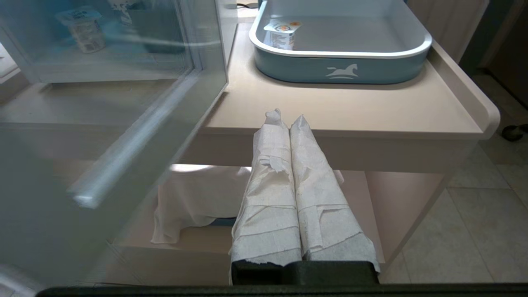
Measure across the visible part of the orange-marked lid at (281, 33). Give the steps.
Physical span ~ 5.9 cm
Edge pixels: (263, 29), (293, 36)
Span in the image = sqrt((293 - 263)**2 + (36 - 29)**2) = 31 px
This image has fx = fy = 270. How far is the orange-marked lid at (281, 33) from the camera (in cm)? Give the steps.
Distance from the camera = focal length * physical span / span in the image = 270 * 5.9 / 31 = 51.4 cm
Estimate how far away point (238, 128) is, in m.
0.415
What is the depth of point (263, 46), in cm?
48.7
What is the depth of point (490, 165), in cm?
145.7
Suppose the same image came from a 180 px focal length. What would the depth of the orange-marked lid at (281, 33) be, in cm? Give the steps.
Distance from the camera = focal length * physical span / span in the image = 180 * 5.9 / 31 = 34.3 cm
